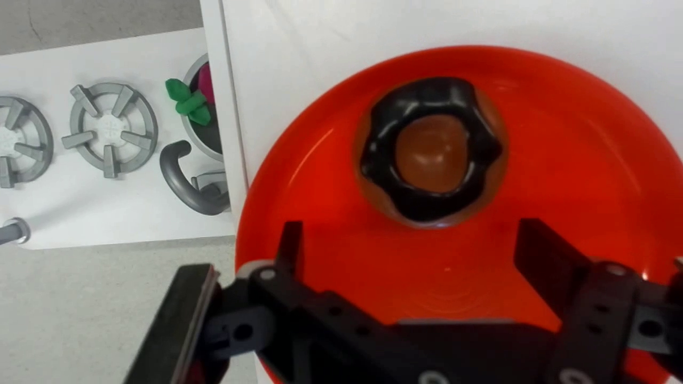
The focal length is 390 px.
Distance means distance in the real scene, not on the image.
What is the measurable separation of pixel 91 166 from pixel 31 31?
0.721m

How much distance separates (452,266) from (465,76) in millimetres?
84

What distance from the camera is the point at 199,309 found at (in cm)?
9.8

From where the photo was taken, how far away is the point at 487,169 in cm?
14.6

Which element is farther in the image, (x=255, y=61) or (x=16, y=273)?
(x=16, y=273)

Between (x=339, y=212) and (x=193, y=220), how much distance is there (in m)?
0.486

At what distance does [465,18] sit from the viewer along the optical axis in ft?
0.545

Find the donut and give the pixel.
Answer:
(431,153)

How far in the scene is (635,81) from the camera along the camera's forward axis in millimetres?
161

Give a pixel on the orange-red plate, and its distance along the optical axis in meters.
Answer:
[576, 176], 0.163 meters

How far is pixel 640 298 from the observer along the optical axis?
0.354 feet

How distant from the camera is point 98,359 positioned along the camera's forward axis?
1203 mm

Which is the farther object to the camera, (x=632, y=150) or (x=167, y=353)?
(x=632, y=150)

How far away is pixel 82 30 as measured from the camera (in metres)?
1.015

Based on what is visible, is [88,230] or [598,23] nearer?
[598,23]

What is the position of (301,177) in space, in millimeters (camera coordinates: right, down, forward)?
(-17, -6, 171)

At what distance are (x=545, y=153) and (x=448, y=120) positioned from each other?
5.1 centimetres

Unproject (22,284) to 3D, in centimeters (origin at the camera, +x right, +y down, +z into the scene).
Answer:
(-95.6, 27.9, 117.9)

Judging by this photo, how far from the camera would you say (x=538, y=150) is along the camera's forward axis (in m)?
0.163

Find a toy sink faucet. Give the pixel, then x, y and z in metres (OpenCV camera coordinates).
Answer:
[184,183], at (-0.171, -0.009, 0.429)
